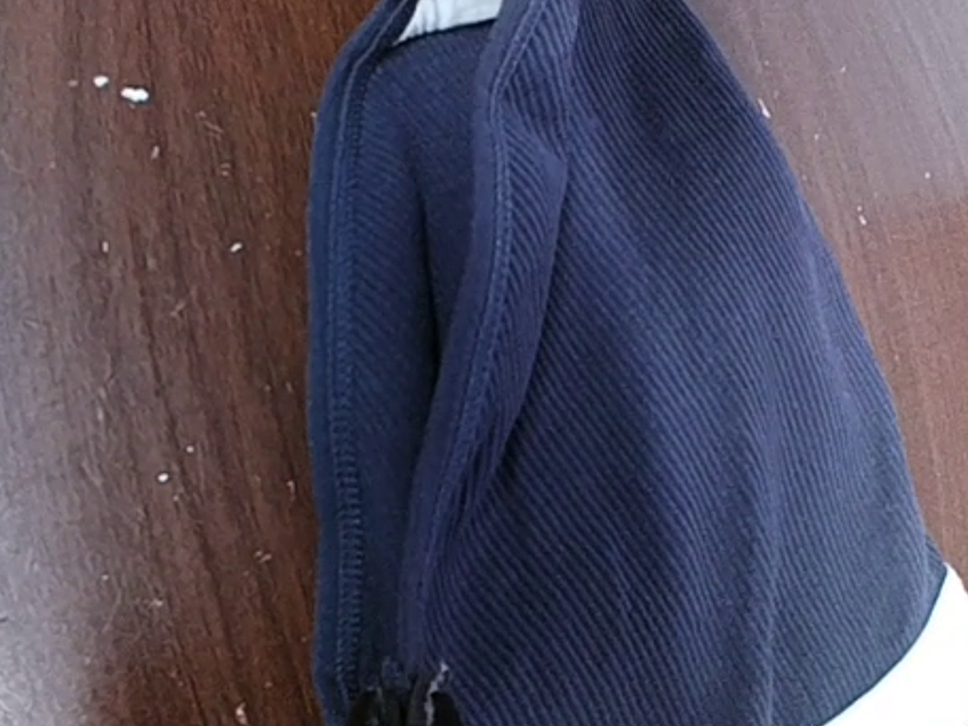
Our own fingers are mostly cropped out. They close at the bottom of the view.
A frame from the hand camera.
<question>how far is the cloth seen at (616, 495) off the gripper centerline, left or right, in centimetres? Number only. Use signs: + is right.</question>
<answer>3.9</answer>
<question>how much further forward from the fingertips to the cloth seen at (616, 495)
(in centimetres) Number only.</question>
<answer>4.1</answer>
